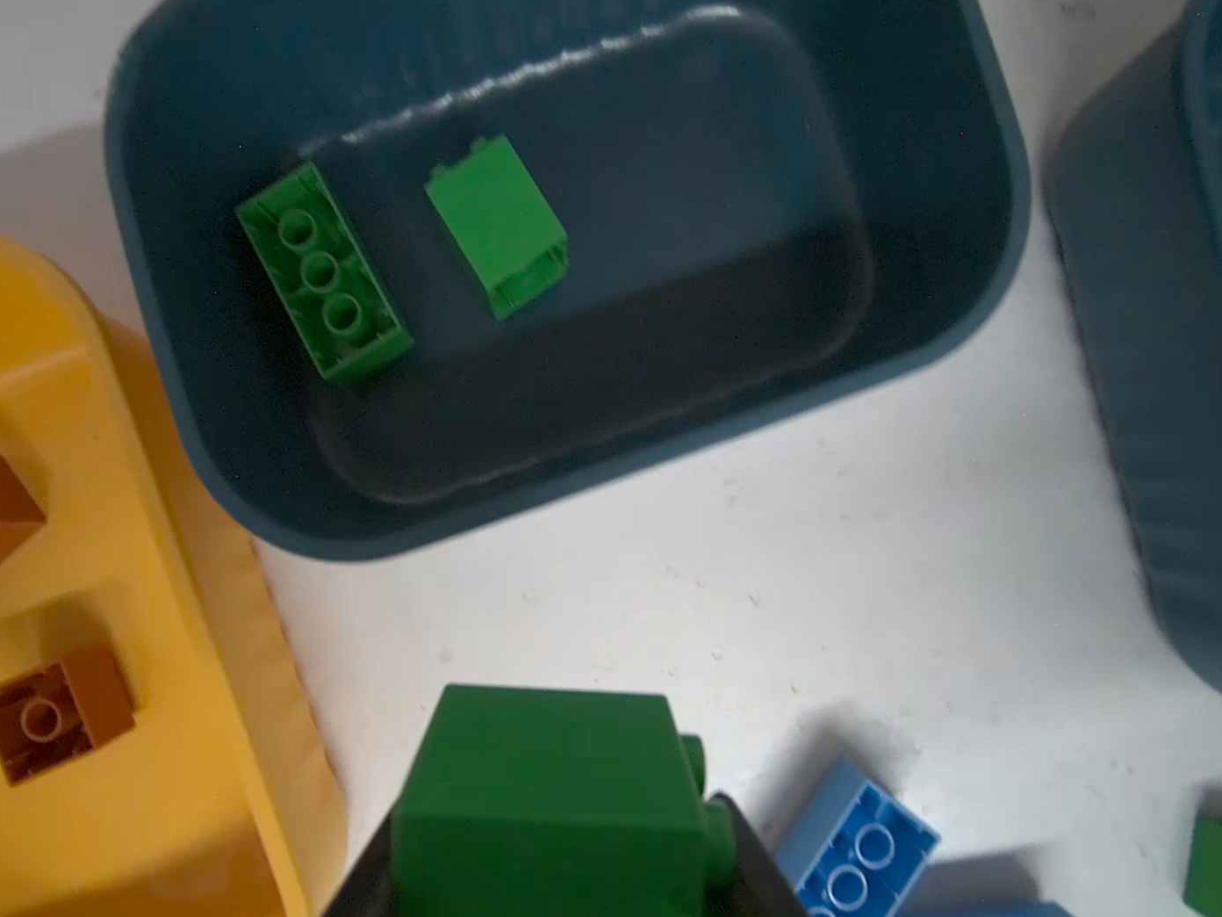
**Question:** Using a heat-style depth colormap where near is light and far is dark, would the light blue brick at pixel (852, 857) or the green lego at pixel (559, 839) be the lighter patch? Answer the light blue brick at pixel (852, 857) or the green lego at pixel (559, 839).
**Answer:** The green lego.

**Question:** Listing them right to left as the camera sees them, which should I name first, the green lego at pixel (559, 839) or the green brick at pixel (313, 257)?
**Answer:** The green lego.

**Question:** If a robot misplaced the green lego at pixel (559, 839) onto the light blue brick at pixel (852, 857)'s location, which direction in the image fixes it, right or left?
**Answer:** Left.

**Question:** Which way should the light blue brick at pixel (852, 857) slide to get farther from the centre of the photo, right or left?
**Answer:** Right.

